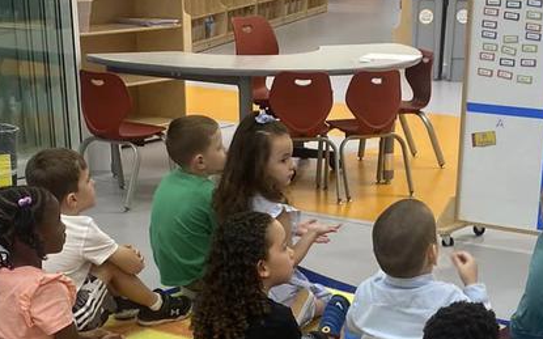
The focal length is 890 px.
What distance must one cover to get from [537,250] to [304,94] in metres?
1.94

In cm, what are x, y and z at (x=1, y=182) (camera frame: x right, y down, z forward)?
(-127, 6, 436)

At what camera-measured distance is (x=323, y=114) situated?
469 centimetres

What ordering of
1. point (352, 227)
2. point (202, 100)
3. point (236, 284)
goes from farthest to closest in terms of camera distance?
point (202, 100), point (352, 227), point (236, 284)

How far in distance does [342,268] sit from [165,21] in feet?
8.90

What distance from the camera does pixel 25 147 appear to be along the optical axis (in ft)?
17.3

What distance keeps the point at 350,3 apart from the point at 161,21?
32.1ft

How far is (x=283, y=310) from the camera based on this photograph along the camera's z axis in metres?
2.49

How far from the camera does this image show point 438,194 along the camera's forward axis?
5058 mm

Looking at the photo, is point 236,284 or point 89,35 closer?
point 236,284

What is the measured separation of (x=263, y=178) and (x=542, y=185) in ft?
4.82

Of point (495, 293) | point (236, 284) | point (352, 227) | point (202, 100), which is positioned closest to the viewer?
point (236, 284)

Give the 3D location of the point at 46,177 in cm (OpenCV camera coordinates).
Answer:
(-73, 2, 300)

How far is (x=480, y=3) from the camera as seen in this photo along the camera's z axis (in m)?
3.95

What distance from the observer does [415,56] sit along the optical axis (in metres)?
5.23

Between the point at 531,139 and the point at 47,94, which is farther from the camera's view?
the point at 47,94

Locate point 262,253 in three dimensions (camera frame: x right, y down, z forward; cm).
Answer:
(-2, 23, 244)

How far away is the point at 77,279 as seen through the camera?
3.19m

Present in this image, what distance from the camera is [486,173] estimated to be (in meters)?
4.09

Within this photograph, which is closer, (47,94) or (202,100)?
(47,94)

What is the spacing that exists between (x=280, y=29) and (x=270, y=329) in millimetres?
9843

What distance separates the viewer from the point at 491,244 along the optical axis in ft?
14.1

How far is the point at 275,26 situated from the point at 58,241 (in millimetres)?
9817
